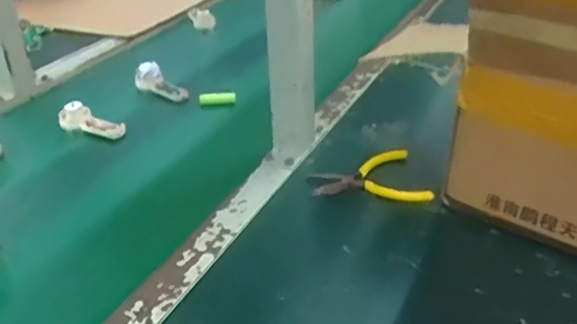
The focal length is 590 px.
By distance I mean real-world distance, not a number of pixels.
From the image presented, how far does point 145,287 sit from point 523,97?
1.125 feet

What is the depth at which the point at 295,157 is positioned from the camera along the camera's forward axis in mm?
680

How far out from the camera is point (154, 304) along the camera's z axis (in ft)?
1.561

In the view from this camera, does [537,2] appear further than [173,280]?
No

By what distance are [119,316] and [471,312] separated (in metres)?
0.278

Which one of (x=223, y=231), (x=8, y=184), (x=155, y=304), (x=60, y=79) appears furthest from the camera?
(x=60, y=79)

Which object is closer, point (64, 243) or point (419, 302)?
point (419, 302)

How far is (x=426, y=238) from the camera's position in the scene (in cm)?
54.5

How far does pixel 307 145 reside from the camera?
0.678m

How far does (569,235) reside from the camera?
1.672ft

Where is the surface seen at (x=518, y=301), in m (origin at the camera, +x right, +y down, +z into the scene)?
(0.187, 0.114, 0.482)

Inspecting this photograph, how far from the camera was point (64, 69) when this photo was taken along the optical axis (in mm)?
891

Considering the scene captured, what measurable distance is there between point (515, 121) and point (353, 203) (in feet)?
0.565

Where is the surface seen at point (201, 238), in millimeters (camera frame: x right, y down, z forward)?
(-80, 71, 545)

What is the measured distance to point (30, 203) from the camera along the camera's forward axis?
704mm

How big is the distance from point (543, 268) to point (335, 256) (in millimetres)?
179

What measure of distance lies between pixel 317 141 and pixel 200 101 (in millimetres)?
185

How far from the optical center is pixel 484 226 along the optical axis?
552 millimetres

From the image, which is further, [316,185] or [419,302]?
[316,185]

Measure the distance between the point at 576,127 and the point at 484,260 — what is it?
13.9cm

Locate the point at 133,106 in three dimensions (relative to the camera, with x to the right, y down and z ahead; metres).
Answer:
(-0.213, -0.076, 0.812)

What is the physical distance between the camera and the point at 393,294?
48.8 centimetres

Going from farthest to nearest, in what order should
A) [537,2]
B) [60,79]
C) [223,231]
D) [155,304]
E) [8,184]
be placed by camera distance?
[60,79], [8,184], [223,231], [155,304], [537,2]
